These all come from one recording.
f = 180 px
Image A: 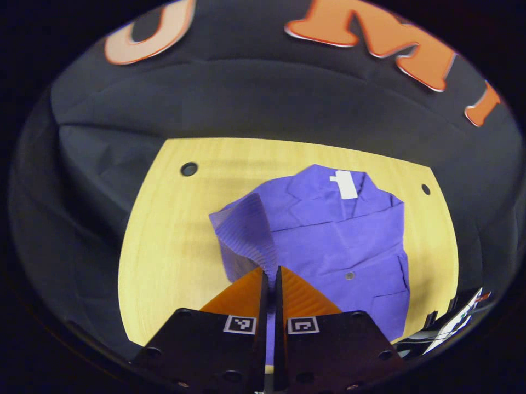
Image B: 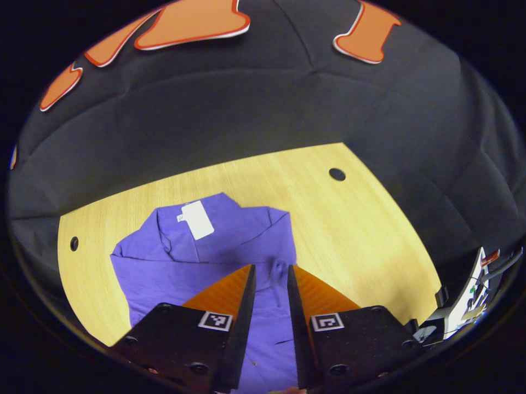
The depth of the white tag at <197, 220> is 0.375 m.
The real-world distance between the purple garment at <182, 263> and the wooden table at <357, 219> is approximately 0.430 m.
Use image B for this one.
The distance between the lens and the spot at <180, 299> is 0.263 m.
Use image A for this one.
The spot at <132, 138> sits 0.499 m from the camera.
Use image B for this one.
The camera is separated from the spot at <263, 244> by 0.348 m.
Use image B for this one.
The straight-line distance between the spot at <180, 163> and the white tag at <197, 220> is 0.189 m.
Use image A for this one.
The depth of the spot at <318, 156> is 0.531 m.
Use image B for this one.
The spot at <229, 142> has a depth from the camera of 0.418 m.
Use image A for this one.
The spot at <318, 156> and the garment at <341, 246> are 0.325 m apart.
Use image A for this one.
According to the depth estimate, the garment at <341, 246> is 0.365 m from the camera.
